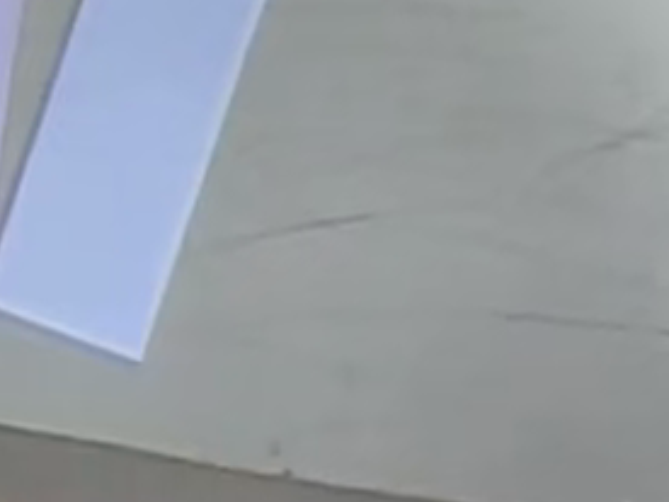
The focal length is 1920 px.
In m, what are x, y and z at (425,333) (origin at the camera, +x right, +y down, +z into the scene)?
(0.019, 0.018, 0.413)

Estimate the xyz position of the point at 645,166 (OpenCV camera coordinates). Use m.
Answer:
(0.065, -0.018, 0.405)

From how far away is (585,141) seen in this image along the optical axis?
16.02 inches

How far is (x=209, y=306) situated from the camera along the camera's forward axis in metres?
0.419

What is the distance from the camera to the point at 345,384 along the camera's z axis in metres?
0.416

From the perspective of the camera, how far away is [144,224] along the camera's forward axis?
42.1 centimetres

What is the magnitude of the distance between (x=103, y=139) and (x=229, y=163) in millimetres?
29

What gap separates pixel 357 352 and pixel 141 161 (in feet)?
0.208

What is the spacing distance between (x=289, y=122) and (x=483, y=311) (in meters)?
0.059

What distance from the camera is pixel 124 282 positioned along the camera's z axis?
16.58 inches

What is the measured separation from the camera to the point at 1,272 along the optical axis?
425mm

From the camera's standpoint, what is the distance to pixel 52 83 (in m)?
0.424

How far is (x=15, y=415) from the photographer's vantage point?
427mm

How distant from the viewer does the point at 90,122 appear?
1.387ft

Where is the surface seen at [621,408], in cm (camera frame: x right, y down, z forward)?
(6.0, 3.3, 40.7)

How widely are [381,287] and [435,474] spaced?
0.041m

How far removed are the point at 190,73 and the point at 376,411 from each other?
0.275 ft
